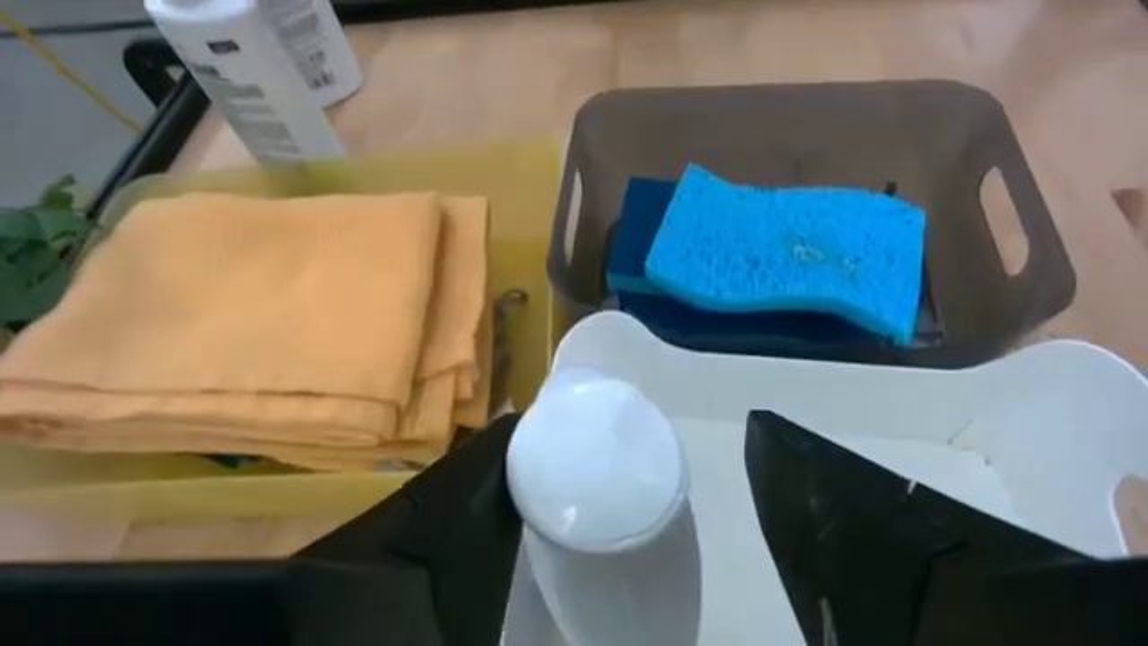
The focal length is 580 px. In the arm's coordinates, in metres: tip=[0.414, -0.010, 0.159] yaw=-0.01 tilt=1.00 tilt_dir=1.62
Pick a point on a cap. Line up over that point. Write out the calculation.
Cap: pixel (596, 456)
Going straight down, the gripper lands at: (632, 430)
Offset right in the picture ≈ -0.006 m
Offset up in the picture ≈ -0.014 m
Picture right, in the arm's axes = (cos(yaw), sin(yaw)) = (cos(-0.01), sin(-0.01)) = (1.000, -0.010)
Picture up, in the arm's axes = (-sin(yaw), cos(yaw)) = (0.010, 1.000)
Move = offset right · picture right + offset up · picture up = -0.006 · (1.000, -0.010) + (-0.014) · (0.010, 1.000) = (-0.006, -0.014) m
Goal = tip + move = (0.414, -0.010) + (-0.006, -0.014) = (0.408, -0.024) m
Length of the move = √((-0.006)² + (-0.014)²) = 0.015 m
Lined up already (within 0.02 m)? 0.015 < 0.02, so yes
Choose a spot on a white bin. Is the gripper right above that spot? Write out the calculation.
White bin: pixel (1059, 413)
Going straight down, the gripper lands at: (632, 430)
Offset right in the picture ≈ 0.155 m
Offset up in the picture ≈ 0.050 m
Picture right, in the arm's axes = (cos(yaw), sin(yaw)) = (cos(-0.01), sin(-0.01)) = (1.000, -0.010)
Picture up, in the arm's axes = (-sin(yaw), cos(yaw)) = (0.010, 1.000)
Move = offset right · picture right + offset up · picture up = 0.155 · (1.000, -0.010) + 0.050 · (0.010, 1.000) = (0.155, 0.048) m
Goal = tip + move = (0.414, -0.010) + (0.155, 0.048) = (0.569, 0.038) m
Length of the move = √(0.155² + 0.048²) = 0.162 m
Lined up (within 0.02 m)? 0.162 ≥ 0.02, so no
